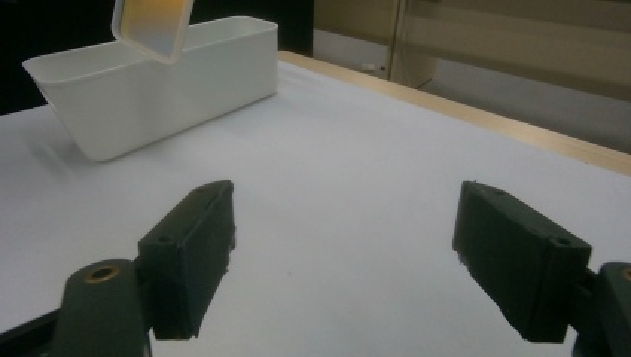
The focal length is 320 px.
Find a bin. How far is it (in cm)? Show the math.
Pixel: (159, 82)
Endpoints: (56, 111), (276, 66)
Apparent size = sqrt((276 - 56)^2 + (111 - 66)^2) = 225 px
Physical size: about 25.4 cm
Distance = focal length * physical size / apparent size = 320 * 25.4 / 225 = 36.1 cm
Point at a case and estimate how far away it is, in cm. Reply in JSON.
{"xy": [152, 26], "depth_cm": 29.2}
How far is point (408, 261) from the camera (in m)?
0.245
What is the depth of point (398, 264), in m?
0.244
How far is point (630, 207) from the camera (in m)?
0.285
